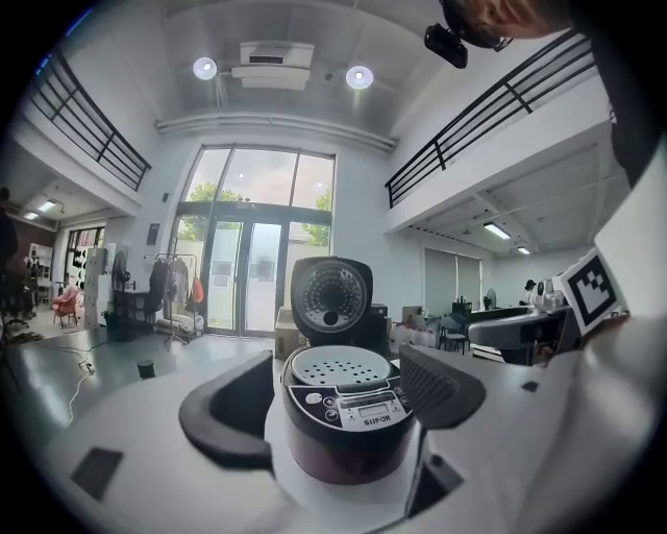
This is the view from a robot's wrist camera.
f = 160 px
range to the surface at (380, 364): 0.36 metres
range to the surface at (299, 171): 3.31 metres
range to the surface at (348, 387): 0.20 metres
